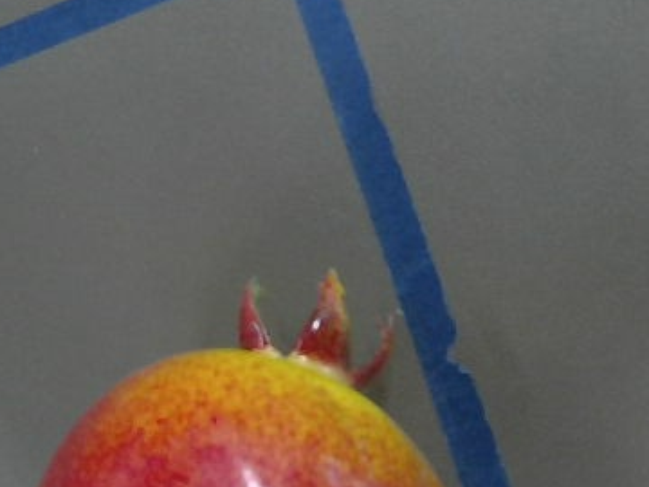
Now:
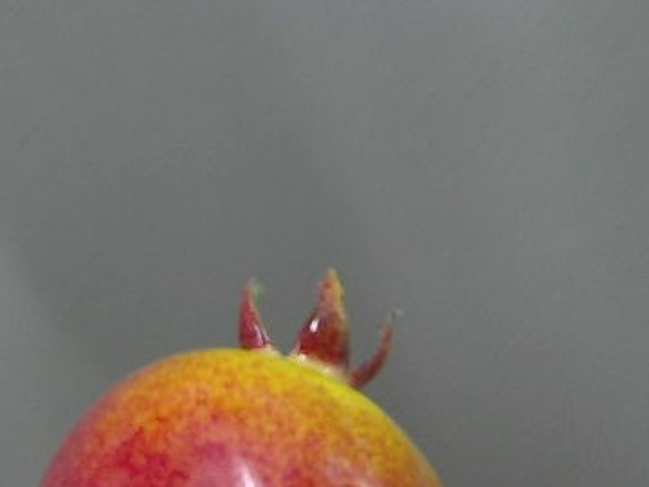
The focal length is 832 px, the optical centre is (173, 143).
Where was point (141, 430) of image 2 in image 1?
moved
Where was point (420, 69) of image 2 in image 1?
out of view
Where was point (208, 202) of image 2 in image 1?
out of view
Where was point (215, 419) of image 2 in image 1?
moved
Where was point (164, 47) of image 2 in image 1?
out of view
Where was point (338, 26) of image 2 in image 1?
out of view
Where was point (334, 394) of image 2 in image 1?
moved
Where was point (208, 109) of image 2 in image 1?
out of view
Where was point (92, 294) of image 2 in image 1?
out of view
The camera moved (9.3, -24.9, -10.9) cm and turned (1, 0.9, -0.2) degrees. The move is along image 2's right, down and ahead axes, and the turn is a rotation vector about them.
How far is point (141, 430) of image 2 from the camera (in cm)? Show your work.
In image 1: it moved, so can't triangulate
Depth ≈ 12.6 cm
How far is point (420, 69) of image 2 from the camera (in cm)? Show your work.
In image 1: out of view, so can't triangulate
Depth ≈ 28.5 cm
